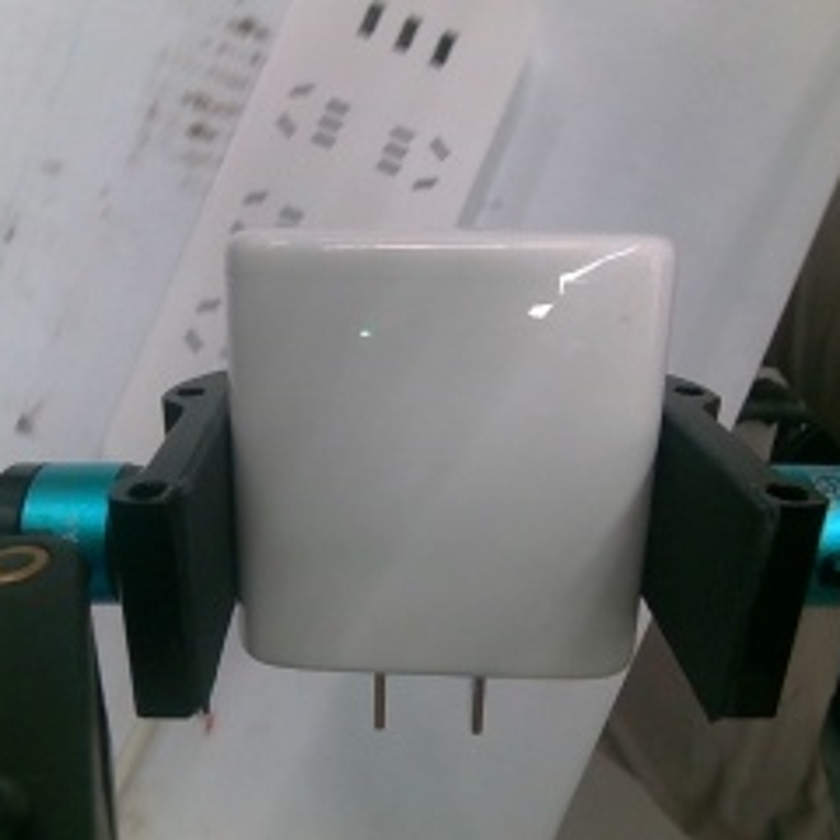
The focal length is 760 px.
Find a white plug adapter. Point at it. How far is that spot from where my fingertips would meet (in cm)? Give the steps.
Where the fingertips would meet: pixel (433, 463), depth ≈ 11.2 cm
White plug adapter: pixel (449, 355), depth ≈ 8.8 cm
Ahead = object depth − fingertip depth = 8.8 − 11.2 = -2.4 cm
Right of the fingertips ≈ 0.0 cm
Down from the fingertips ≈ -1.4 cm
Distance = √(ahead² + right² + down²) = √((-2.4)² + 0.0² + (-1.4)²) = 2.8 cm
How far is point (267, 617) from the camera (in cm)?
9.7
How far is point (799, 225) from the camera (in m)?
0.299
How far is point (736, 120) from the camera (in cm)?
30.0
